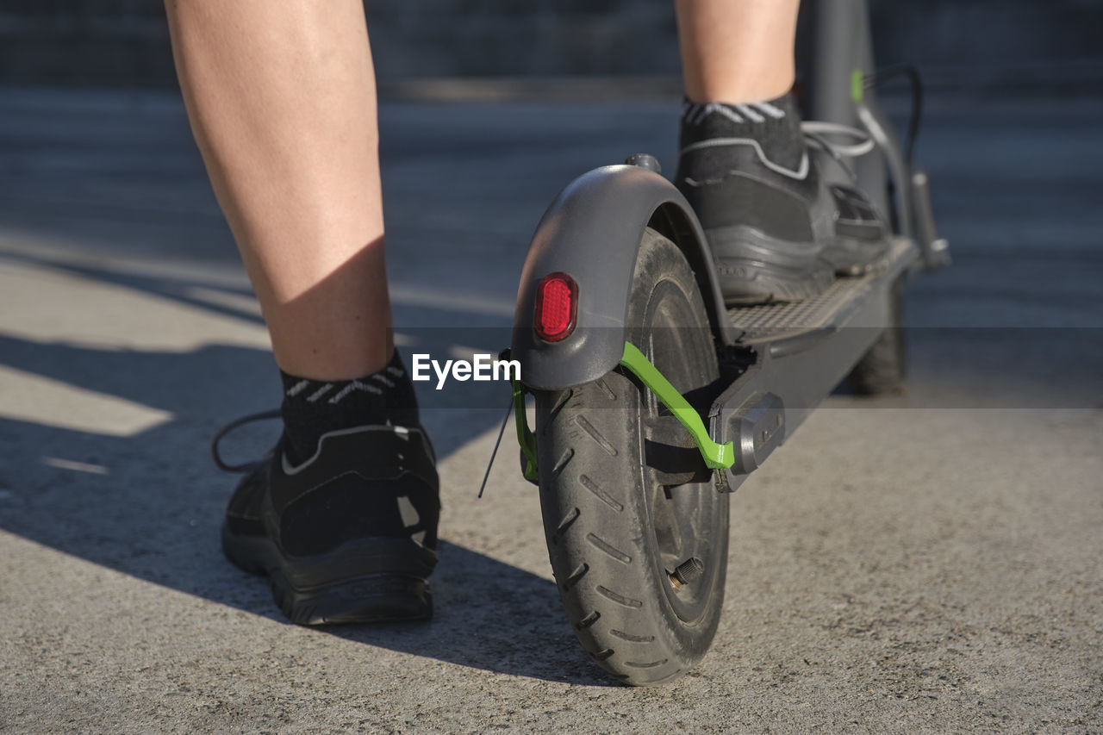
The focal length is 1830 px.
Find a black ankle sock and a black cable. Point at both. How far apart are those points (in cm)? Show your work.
Black ankle sock: pixel (345, 406), depth ~ 102.6 cm
Black cable: pixel (914, 98), depth ~ 165.7 cm
Difference across the image ~ 51.9 cm
Depth difference = 165.7 - 102.6 = 63.1 cm
Total distance = sqrt(difference across the image**2 + depth difference**2) = sqrt(51.9**2 + 63.1**2) = 81.7 cm
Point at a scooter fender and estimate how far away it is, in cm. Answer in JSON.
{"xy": [603, 270], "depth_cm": 88.7}
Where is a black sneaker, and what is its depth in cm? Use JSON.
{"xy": [343, 526], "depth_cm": 101.8}
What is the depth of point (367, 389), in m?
1.029
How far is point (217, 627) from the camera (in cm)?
102.2
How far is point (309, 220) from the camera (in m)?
0.995
